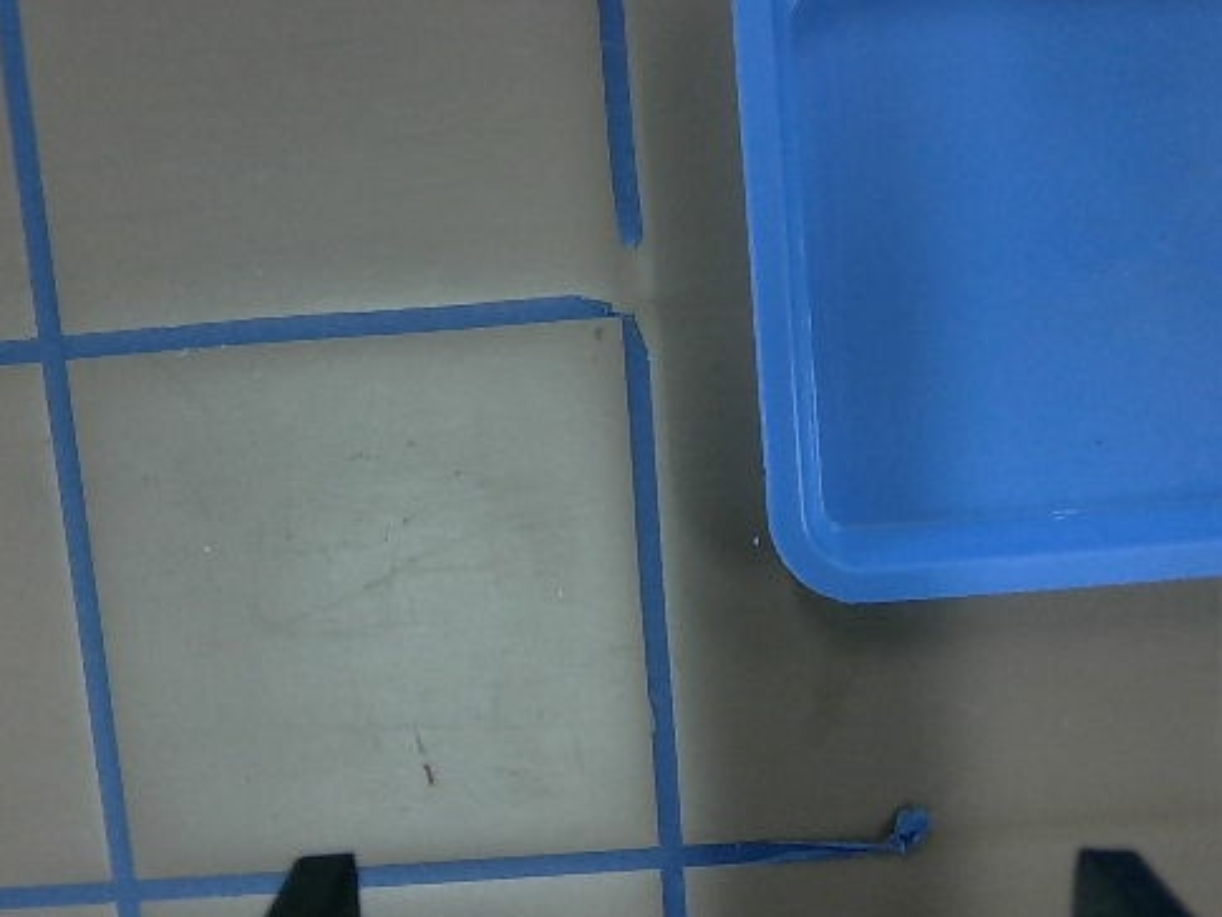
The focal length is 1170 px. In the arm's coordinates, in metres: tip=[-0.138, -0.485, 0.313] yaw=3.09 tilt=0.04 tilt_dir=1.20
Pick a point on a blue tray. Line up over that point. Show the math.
Blue tray: at (1087, 132)
Spot straight below the gripper: (671, 468)
Error right in the image ~ 0.166 m
Error up in the image ~ 0.135 m
Image right, in the arm's axes = (cos(yaw), sin(yaw)) = (cos(3.09), sin(3.09)) = (-0.999, 0.052)
Image up, in the arm's axes = (-sin(yaw), cos(yaw)) = (-0.052, -0.999)
Move = error right * image right + error up * image up = 0.166 * (-0.999, 0.052) + 0.135 * (-0.052, -0.999) = (-0.173, -0.126) m
Target = tip + move = (-0.138, -0.485) + (-0.173, -0.126) = (-0.311, -0.611) m
Distance to move = sqrt((-0.173)**2 + (-0.126)**2) = 0.214 m
Lined up to begin with (within 0.02 m)? 0.214 >= 0.02, so no
